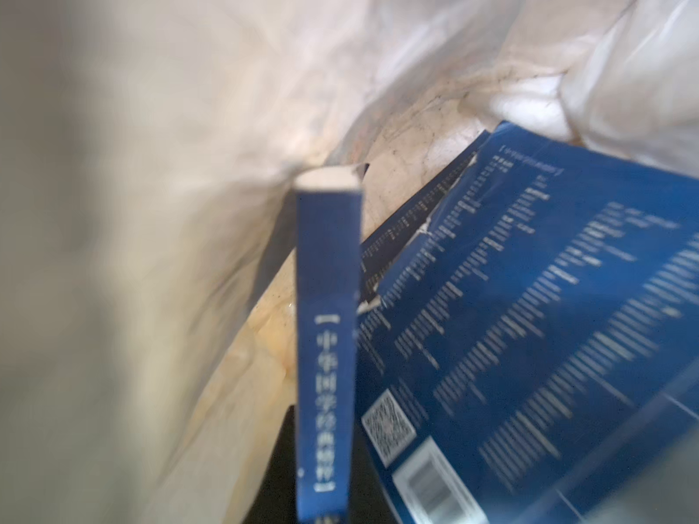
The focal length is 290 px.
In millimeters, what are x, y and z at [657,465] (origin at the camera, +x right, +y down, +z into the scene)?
(108, 67, 118)

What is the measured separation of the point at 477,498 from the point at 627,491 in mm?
51

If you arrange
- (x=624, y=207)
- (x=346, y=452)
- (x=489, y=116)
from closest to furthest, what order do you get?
(x=346, y=452) → (x=624, y=207) → (x=489, y=116)

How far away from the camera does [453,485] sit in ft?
0.45

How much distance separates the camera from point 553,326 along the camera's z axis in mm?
143

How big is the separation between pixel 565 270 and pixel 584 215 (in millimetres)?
27

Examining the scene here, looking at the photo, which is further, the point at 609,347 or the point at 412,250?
the point at 412,250

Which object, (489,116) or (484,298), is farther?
(489,116)

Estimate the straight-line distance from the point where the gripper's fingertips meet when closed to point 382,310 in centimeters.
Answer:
10.2

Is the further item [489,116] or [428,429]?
[489,116]

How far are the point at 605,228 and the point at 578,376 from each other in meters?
0.06

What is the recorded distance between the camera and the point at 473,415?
0.14 metres

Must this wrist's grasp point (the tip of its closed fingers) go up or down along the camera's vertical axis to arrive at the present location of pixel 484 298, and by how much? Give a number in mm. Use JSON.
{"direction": "up", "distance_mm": 31}

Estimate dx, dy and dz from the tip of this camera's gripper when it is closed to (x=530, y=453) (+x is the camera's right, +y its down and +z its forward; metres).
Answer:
(0.083, 0.025, 0.035)

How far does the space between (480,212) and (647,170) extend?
0.224 ft

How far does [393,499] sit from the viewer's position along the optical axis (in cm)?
14.6

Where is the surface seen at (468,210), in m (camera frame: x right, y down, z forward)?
(0.072, -0.030, 0.188)

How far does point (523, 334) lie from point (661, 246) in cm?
6.1

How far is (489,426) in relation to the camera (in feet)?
0.46

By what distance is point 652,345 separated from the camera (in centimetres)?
12.6

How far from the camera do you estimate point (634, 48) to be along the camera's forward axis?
141mm

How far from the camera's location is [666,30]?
13.1 cm

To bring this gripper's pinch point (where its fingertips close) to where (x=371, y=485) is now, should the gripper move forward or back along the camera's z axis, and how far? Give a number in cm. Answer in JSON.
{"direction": "back", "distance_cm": 2.9}

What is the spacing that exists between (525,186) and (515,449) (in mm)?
123

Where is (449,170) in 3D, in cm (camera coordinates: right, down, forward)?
(6.8, -6.0, 21.1)

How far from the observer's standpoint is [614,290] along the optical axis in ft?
0.45

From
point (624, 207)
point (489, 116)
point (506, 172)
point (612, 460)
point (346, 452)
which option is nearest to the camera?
point (346, 452)
